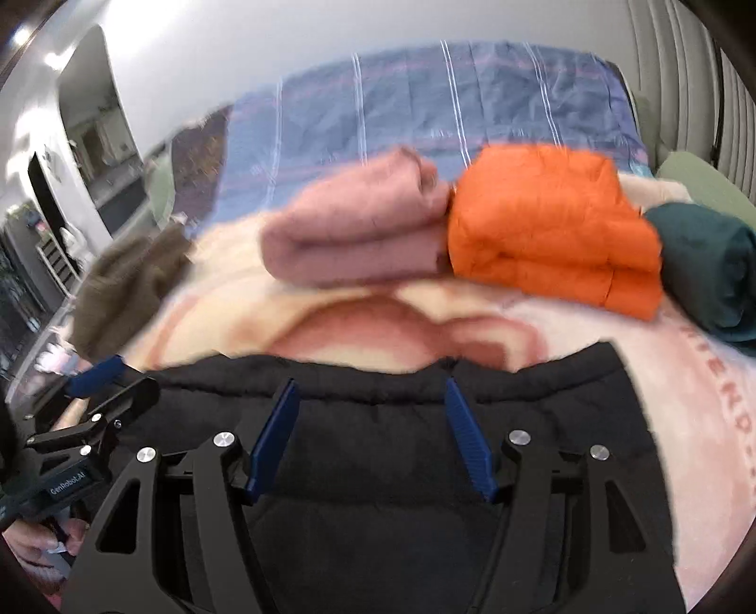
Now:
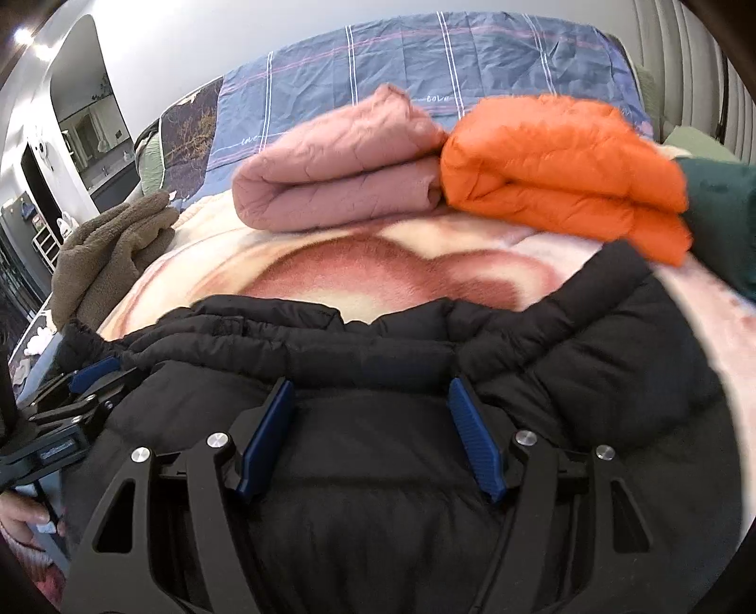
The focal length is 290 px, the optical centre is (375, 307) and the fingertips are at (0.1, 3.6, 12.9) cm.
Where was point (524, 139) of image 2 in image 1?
[521, 218]
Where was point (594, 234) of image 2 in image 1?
[577, 296]
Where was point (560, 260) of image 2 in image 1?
[546, 322]
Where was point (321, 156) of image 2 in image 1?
[343, 221]
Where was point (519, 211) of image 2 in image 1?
[513, 279]
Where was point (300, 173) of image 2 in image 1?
[323, 235]
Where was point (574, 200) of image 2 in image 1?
[561, 269]
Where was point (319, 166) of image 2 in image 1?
[341, 231]
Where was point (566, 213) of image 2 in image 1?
[554, 280]
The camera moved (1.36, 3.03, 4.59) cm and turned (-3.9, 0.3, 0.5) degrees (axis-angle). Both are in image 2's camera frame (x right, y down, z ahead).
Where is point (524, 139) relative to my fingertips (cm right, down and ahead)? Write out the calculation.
Same point in image 1: (521, 218)
Lens distortion: too large to triangulate
Estimated depth ≈ 16.3 cm
Right of the camera ≈ 10.8 cm
Down from the camera ≈ -12.2 cm
From the fingertips = (right, down, depth) − fingertips = (10.8, -12.2, 16.3) − (0.1, 3.6, 12.9) = (10.7, -15.8, 3.4) cm
If I closed now, would that point be between the fingertips? no
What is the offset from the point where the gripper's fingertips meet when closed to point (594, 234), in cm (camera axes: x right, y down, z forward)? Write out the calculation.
Same point in image 1: (577, 296)
Lens distortion: too large to triangulate
Estimated depth ≈ 16.4 cm
Right of the camera ≈ 16.2 cm
Down from the camera ≈ -5.5 cm
From the fingertips = (right, down, depth) − fingertips = (16.2, -5.5, 16.4) − (0.1, 3.6, 12.9) = (16.1, -9.1, 3.5) cm
If I closed now, would that point be between the fingertips? no
